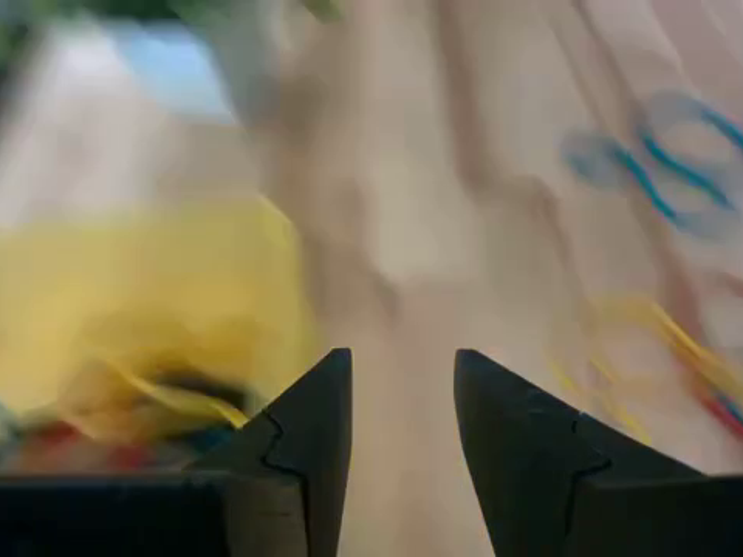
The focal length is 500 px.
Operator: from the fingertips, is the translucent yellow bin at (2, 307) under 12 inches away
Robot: yep
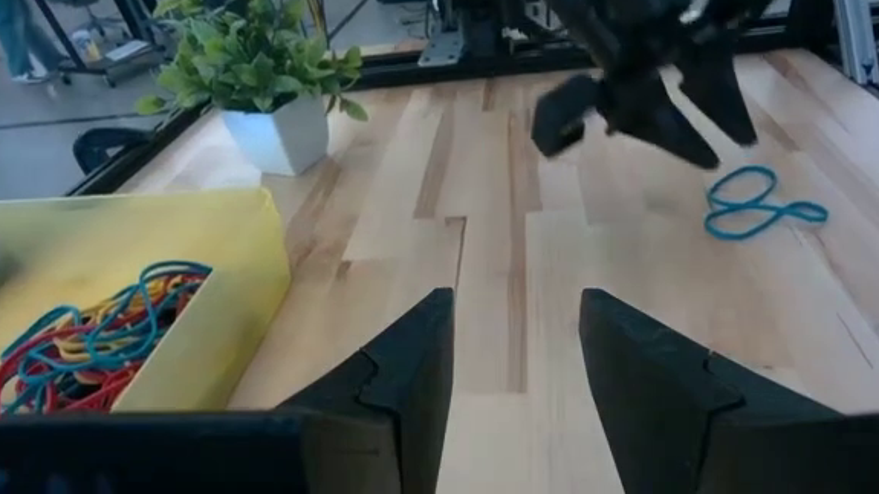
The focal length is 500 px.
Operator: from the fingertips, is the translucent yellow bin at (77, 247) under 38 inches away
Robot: yep
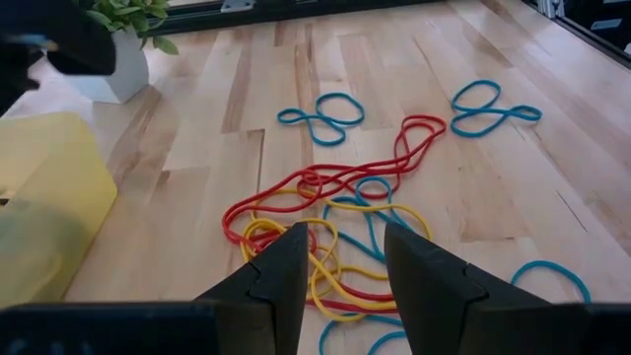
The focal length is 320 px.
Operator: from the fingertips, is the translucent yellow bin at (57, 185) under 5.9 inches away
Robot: nope
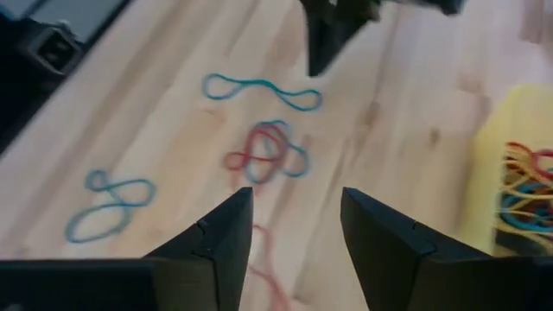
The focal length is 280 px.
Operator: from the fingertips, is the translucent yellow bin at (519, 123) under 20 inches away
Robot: yep
